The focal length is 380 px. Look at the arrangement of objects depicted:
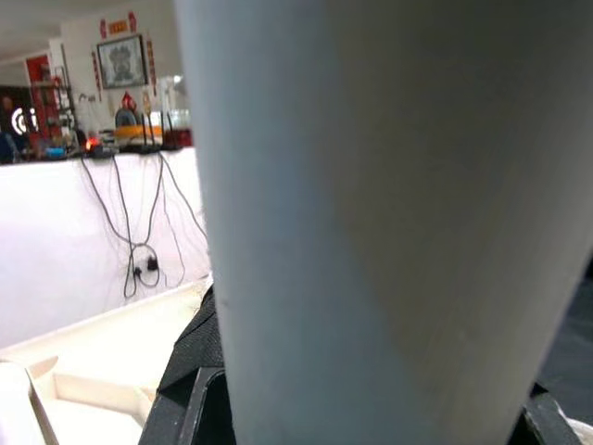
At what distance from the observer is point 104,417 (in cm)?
36.9

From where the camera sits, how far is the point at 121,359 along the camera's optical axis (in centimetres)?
45.7

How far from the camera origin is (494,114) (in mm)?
44

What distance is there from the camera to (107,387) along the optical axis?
0.398m

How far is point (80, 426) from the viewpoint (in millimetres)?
356

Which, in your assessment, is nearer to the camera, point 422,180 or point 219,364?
point 422,180

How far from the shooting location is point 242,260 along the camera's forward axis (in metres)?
0.056

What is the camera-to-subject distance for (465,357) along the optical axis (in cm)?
5.4

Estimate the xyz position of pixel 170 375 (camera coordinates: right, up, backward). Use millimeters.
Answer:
(-23, -29, -68)

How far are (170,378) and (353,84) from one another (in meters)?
0.058

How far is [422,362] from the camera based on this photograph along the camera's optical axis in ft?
0.177

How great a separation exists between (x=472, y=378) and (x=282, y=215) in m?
0.037

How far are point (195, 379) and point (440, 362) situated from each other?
0.041 meters

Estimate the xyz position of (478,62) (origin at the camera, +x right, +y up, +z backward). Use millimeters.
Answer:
(21, 18, -43)

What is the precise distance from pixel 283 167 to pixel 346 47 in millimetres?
16

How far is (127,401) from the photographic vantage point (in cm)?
38.5

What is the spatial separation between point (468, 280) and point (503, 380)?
2.1cm

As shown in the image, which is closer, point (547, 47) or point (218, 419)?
point (547, 47)

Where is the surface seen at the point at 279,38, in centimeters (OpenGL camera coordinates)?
(-0.2, 2.2, -4.5)
